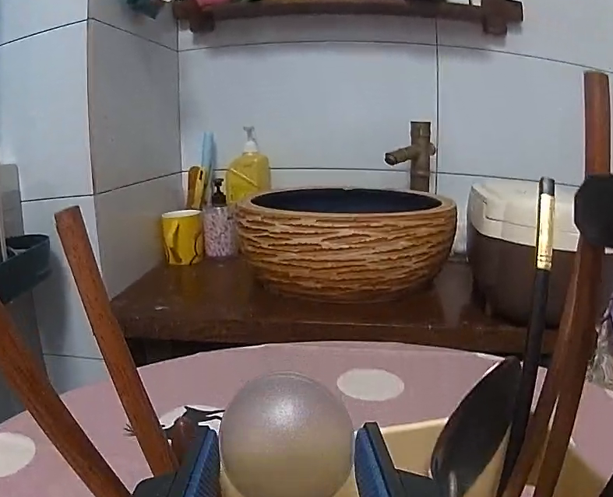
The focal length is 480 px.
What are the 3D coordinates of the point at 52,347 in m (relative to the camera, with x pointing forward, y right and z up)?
(0.792, -0.476, -0.173)

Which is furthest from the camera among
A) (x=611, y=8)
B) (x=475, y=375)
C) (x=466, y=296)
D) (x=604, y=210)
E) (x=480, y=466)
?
(x=611, y=8)

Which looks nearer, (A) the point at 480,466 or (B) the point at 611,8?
(A) the point at 480,466

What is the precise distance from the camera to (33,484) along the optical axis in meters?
0.31

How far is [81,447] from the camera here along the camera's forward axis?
3.32 inches

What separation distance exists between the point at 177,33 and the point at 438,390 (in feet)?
3.14

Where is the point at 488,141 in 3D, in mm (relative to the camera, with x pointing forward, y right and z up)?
(1017, 412, 253)

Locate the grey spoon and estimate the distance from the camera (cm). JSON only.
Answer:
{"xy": [287, 455], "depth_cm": 10.9}

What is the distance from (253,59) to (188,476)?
3.466 feet

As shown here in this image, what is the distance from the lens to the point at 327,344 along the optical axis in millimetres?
586

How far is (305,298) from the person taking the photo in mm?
734

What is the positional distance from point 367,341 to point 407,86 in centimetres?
62.5

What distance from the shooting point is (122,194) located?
2.673 ft

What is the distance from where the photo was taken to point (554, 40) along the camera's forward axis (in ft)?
3.08

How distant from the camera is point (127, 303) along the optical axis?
735 mm

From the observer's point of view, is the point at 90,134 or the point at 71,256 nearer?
the point at 71,256

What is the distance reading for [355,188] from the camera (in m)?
0.99

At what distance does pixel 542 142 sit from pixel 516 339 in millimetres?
591
